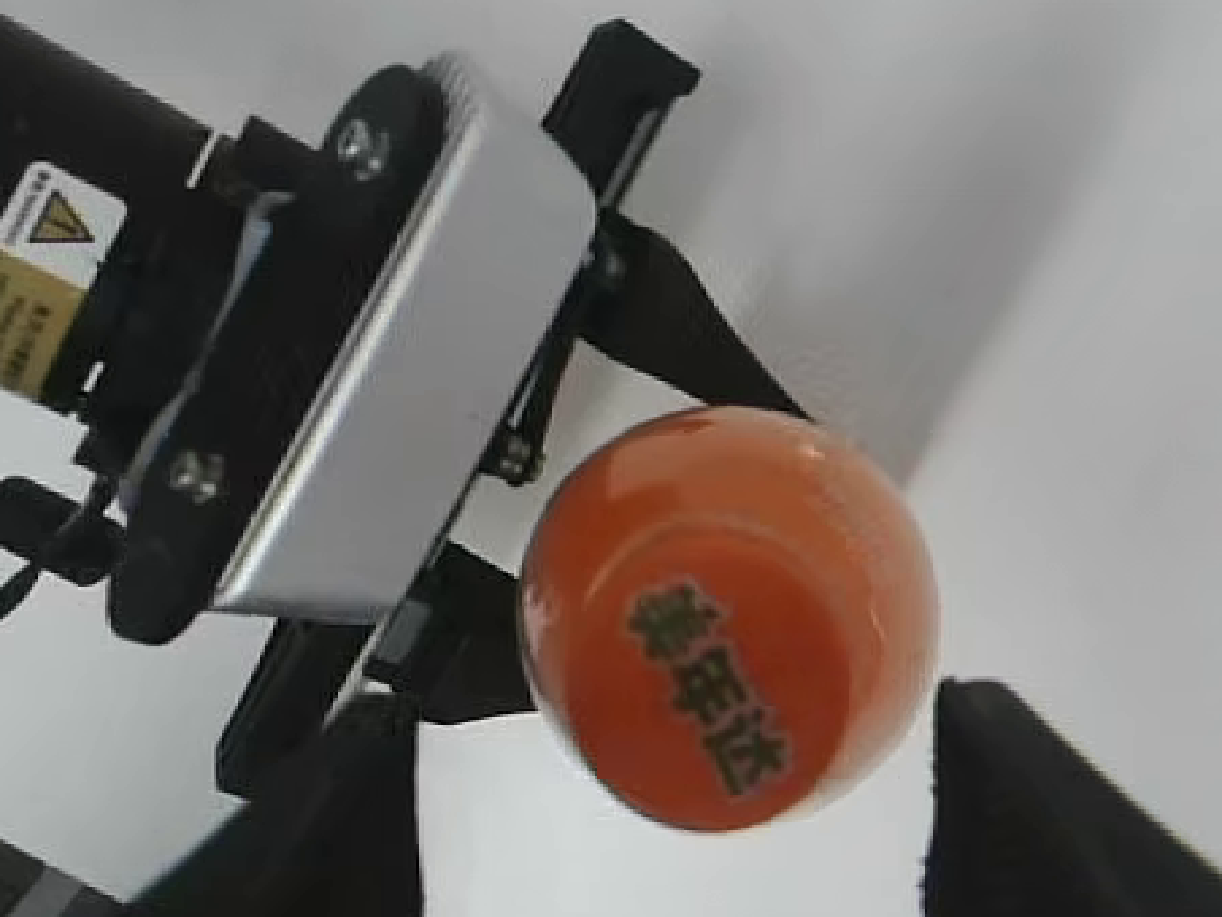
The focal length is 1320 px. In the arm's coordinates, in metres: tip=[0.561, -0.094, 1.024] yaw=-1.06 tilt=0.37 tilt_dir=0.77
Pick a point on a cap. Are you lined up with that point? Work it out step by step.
Cap: at (731, 618)
Going straight down, the gripper lands at: (679, 784)
Offset right in the image ≈ 0.005 m
Offset up in the image ≈ 0.015 m
Image right, in the arm's axes = (cos(yaw), sin(yaw)) = (cos(-1.06), sin(-1.06)) = (0.489, -0.872)
Image up, in the arm's axes = (-sin(yaw), cos(yaw)) = (0.872, 0.489)
Move = offset right · image right + offset up · image up = 0.005 · (0.489, -0.872) + 0.015 · (0.872, 0.489) = (0.016, 0.003) m
Goal = tip + move = (0.561, -0.094) + (0.016, 0.003) = (0.577, -0.091) m
Distance to move = √(0.016² + 0.003²) = 0.016 m
Lined up (within 0.02 m)? 0.016 < 0.02, so yes
